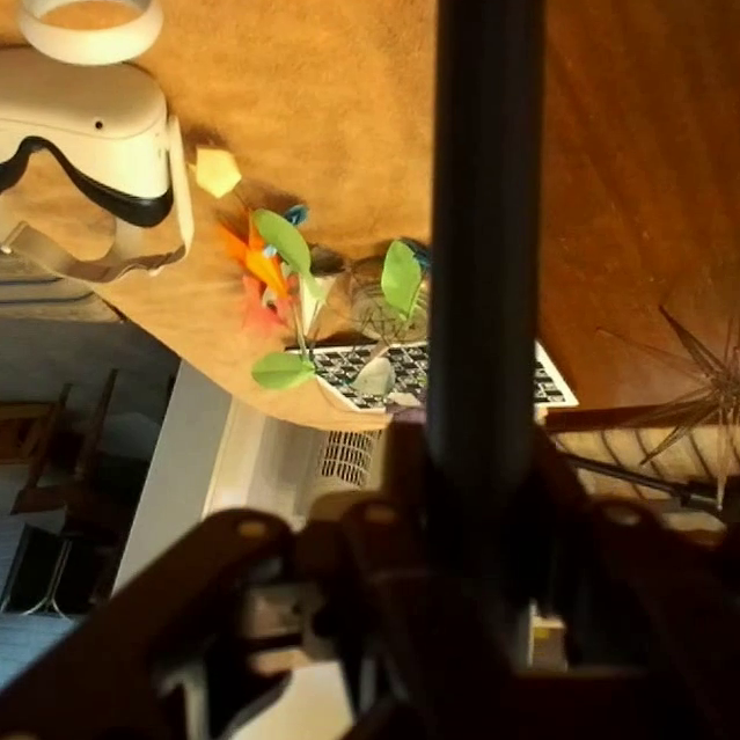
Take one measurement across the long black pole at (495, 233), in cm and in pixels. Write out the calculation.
Real size: about 1.7 cm
Endpoints: (432, 232), (540, 235)
Apparent size = sqrt((540 - 432)^2 + (235 - 232)^2) = 108 px
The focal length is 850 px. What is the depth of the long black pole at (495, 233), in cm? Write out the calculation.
Distance = focal length * real size / apparent size = 850 * 1.7 / 108 = 13.4 cm
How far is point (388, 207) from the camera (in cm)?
74.1
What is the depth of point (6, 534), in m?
3.832
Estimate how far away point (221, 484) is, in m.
1.887
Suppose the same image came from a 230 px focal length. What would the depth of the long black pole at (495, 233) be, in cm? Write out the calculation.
Distance = focal length * real size / apparent size = 230 * 1.7 / 108 = 3.6 cm
